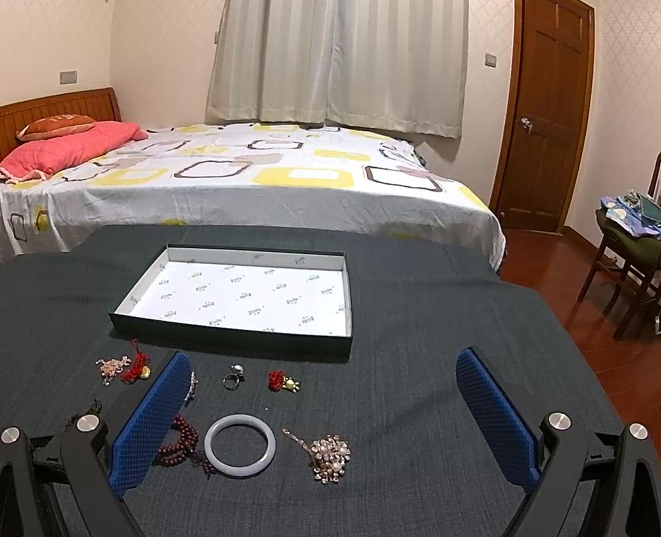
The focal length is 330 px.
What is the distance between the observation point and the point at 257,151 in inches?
45.66

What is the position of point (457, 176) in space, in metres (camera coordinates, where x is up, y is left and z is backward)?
(0.651, -0.905, -2.146)

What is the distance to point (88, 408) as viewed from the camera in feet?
0.886

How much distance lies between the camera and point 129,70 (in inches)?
68.12

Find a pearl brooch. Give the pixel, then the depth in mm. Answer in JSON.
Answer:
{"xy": [330, 454], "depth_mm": 264}

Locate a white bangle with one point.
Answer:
(239,444)

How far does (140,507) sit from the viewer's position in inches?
7.68

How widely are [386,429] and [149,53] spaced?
2.557m

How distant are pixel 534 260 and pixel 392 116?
1.326 meters

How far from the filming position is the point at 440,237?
2.538ft

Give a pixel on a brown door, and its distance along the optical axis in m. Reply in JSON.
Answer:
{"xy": [552, 102], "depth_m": 1.771}

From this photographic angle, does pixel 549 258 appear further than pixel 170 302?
Yes

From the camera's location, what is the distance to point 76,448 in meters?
0.051

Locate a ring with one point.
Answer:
(233, 377)

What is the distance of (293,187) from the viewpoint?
0.747 metres

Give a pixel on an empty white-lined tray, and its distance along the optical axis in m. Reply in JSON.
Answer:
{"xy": [239, 297], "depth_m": 0.483}

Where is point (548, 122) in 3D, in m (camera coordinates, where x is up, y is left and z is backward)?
(1.070, -1.623, -1.856)

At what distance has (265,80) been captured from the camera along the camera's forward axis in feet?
5.779

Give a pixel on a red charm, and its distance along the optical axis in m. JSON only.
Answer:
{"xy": [281, 380], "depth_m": 0.347}

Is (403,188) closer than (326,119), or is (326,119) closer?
(403,188)

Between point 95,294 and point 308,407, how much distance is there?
40.2cm

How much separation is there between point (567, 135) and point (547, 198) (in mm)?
559

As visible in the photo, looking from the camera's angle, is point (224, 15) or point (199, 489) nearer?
point (199, 489)
